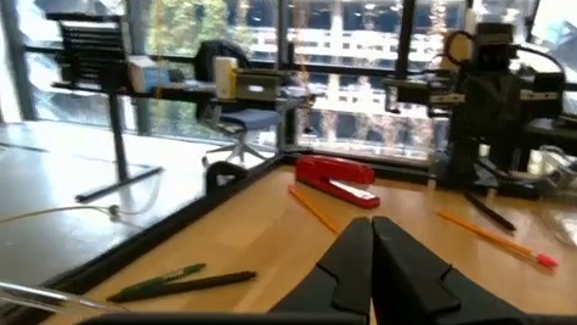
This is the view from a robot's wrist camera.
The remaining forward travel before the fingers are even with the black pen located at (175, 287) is 24.4 centimeters.
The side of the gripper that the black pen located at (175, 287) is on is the left.
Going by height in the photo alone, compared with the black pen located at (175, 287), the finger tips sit higher.
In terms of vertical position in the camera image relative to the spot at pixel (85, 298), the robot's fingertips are further up.
